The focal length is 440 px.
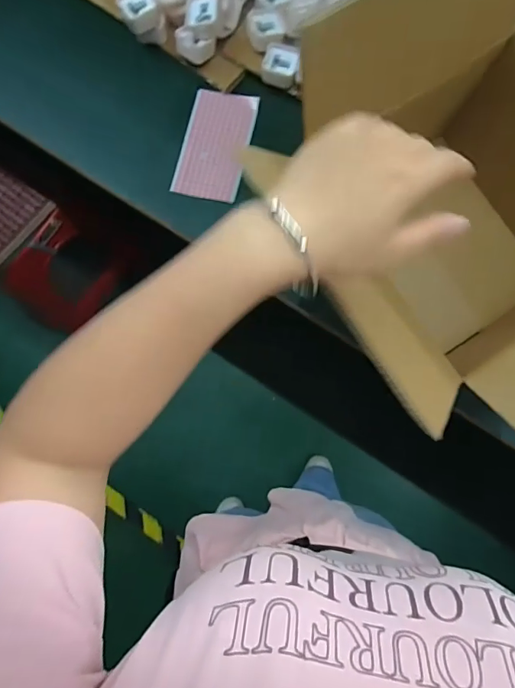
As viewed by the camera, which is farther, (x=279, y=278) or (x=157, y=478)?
(x=157, y=478)

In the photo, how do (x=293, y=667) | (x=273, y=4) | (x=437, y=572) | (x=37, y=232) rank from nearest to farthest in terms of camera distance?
(x=293, y=667)
(x=437, y=572)
(x=273, y=4)
(x=37, y=232)

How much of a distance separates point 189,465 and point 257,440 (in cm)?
22.0

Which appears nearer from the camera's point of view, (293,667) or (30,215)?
(293,667)

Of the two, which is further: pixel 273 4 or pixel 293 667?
pixel 273 4

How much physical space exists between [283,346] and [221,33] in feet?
2.623

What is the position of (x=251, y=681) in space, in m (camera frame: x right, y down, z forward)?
(-0.002, 0.147, 0.196)

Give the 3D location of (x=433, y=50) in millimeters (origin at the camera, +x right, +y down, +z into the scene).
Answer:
(179, -297, 434)

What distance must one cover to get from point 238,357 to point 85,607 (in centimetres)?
111.5

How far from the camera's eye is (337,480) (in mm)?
1326

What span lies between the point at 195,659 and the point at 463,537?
1.134 m

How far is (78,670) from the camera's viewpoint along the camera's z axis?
0.685ft

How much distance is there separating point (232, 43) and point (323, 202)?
66.9 centimetres

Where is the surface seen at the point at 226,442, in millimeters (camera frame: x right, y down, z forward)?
(-92, 301, 1370)

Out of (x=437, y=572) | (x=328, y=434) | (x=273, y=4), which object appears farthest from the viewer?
(x=328, y=434)

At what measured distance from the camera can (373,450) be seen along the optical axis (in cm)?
127.6

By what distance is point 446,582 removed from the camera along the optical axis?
0.831ft

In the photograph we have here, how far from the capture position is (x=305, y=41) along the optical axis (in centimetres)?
36.0

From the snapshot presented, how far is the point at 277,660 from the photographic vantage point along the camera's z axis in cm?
20.3

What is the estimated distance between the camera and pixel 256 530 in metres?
0.470

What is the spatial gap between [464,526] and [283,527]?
0.880 meters

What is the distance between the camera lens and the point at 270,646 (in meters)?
0.209

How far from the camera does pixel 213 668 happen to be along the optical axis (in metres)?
0.202
